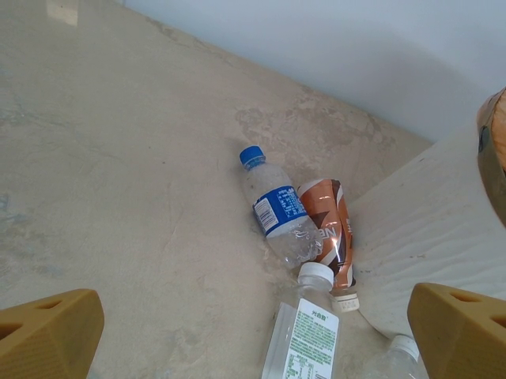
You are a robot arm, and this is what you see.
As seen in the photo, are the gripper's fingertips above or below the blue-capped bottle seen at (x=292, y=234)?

Below.

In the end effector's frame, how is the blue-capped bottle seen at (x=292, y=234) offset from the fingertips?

4.5 centimeters to the right; 12.4 centimeters down; 21.4 centimeters forward.

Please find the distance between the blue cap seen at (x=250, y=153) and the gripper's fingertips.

31.0 centimeters.

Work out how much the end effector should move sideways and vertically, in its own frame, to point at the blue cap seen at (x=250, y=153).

0.3 centimeters to the left; 6.2 centimeters down.

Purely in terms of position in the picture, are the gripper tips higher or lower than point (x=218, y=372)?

Higher.

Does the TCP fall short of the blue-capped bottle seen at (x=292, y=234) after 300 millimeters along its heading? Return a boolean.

False

